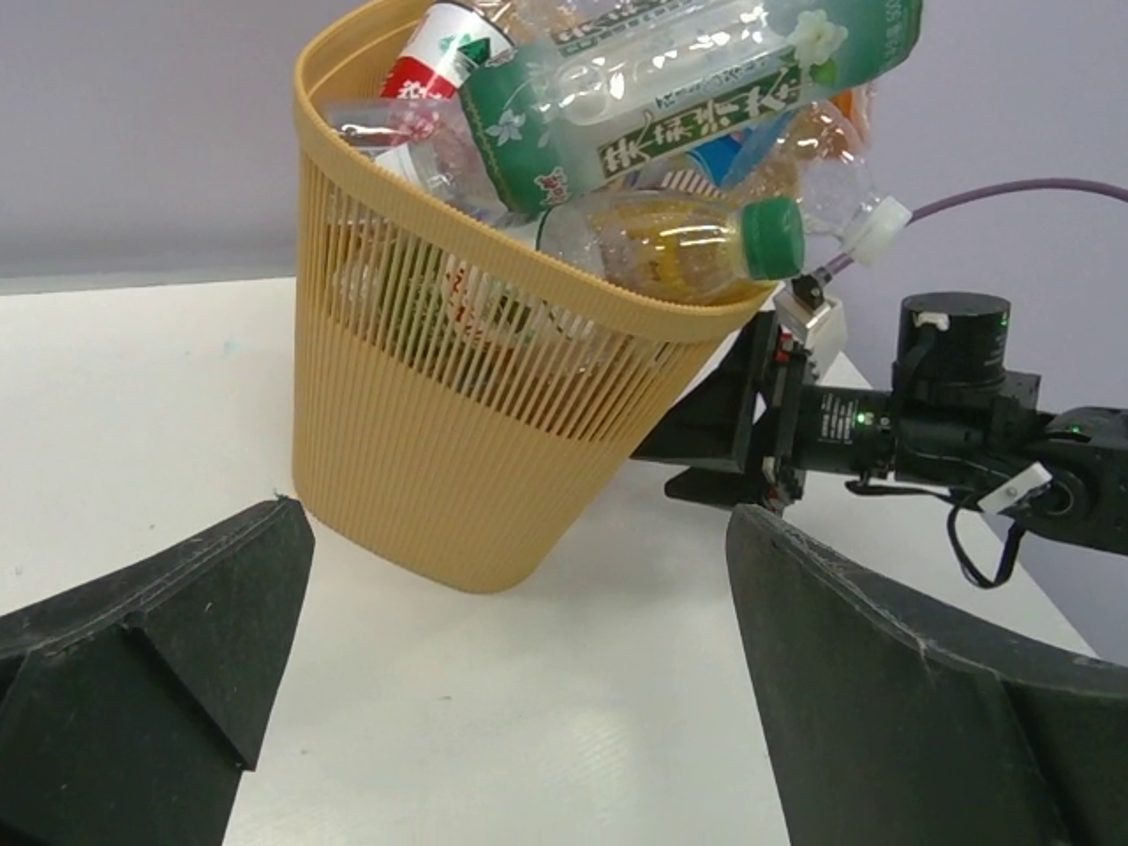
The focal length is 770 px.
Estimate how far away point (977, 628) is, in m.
0.084
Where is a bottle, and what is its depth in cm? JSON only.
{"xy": [670, 71], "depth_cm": 29.4}
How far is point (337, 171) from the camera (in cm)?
32.6
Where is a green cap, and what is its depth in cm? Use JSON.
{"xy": [769, 219], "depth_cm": 32.0}
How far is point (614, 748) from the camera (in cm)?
50.4
